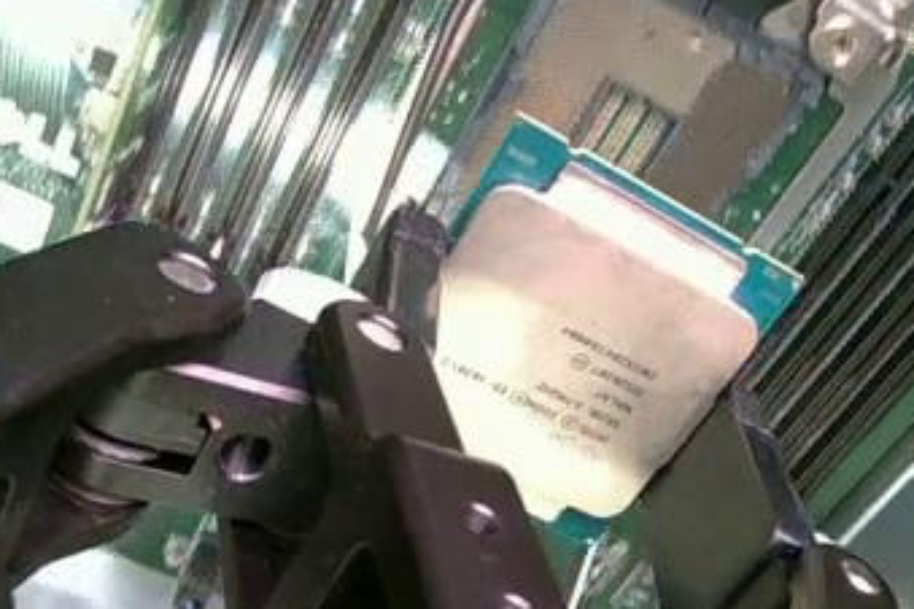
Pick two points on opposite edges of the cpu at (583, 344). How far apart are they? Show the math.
Physical span: about 4.2 cm
Edge pixels: (446, 263), (701, 414)
Span in pixels = sqrt((701 - 446)^2 + (414 - 263)^2) = 296 px
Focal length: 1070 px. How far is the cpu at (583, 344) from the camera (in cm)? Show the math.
Distance from the camera = focal length * physical span / span in pixels = 1070 * 4.2 / 296 = 15.2 cm
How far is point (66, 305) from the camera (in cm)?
9.2
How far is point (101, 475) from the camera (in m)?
0.10
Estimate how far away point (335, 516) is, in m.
0.10
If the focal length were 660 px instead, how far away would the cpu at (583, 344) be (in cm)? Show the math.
Distance from the camera = focal length * physical span / span in pixels = 660 * 4.2 / 296 = 9.4 cm
